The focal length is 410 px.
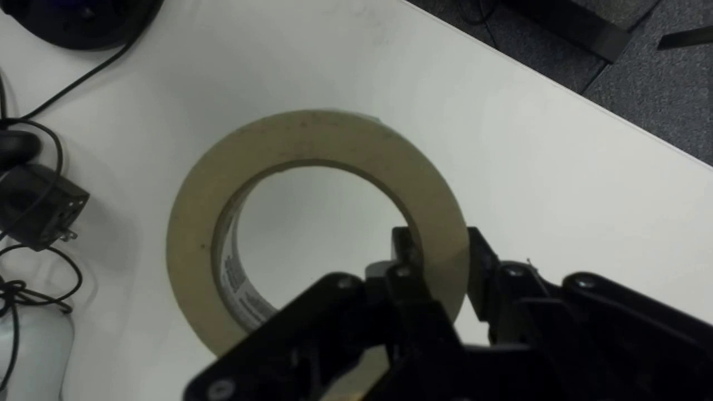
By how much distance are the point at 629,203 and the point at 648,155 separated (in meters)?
0.04

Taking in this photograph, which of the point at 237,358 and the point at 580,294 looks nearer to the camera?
the point at 237,358

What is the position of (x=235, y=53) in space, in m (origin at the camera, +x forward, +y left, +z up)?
(0.355, 0.106, 0.128)

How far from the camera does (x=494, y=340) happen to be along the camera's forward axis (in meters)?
0.13

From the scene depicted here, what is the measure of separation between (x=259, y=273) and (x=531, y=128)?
28.6 centimetres

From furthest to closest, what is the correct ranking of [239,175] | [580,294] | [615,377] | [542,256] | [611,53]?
[611,53]
[542,256]
[239,175]
[580,294]
[615,377]

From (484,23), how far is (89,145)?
875mm

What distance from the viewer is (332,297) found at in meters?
0.11

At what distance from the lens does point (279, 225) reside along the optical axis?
390mm

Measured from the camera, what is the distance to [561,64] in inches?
38.26

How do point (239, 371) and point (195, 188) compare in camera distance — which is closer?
point (239, 371)

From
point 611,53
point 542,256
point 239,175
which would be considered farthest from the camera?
point 611,53

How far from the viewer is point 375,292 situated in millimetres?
125

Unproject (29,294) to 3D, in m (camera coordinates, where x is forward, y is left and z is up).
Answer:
(0.419, 0.336, -0.096)

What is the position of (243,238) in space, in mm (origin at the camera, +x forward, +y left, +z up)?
(398, 111, -37)

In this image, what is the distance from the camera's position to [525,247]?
37.4cm

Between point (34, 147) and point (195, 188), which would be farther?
point (34, 147)

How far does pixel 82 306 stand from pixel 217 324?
0.37m

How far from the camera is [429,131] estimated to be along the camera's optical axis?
356 mm

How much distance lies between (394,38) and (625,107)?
0.90m

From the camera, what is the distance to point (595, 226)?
36.4 cm

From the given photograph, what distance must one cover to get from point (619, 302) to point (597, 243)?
0.30 meters

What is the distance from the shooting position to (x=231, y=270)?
170mm
